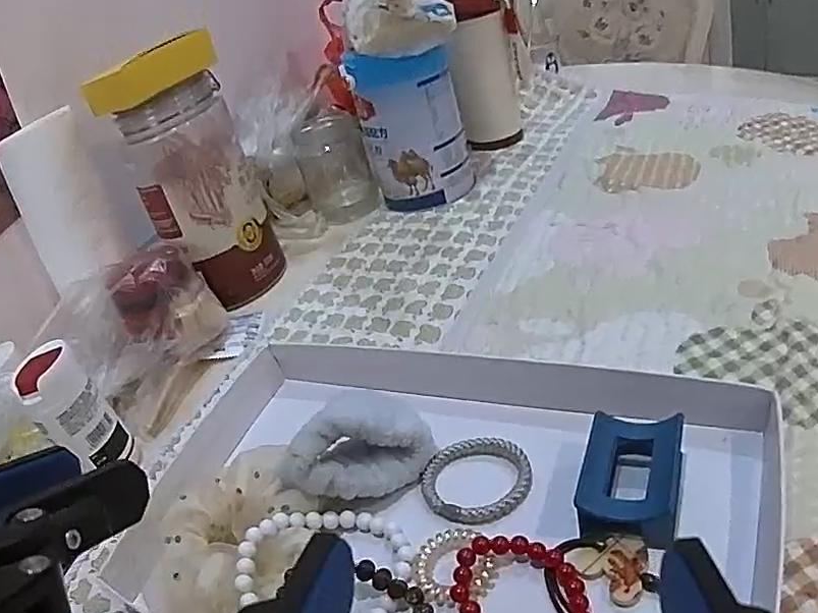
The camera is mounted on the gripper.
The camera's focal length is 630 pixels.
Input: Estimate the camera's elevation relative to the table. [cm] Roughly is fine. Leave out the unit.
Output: 27
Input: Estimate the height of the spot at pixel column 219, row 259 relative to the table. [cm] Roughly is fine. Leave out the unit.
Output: 5
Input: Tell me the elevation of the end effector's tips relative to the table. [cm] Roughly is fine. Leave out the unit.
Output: 15
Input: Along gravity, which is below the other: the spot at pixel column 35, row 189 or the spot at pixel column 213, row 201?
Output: spot at pixel column 213, row 201
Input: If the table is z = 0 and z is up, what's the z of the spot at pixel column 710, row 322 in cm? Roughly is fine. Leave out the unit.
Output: 0
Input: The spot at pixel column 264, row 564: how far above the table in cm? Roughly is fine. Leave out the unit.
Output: 3
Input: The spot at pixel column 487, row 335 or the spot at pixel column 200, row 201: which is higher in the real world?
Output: spot at pixel column 200, row 201
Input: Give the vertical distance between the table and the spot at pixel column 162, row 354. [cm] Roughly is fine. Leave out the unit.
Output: 3
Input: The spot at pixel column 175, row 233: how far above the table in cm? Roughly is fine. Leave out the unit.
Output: 9
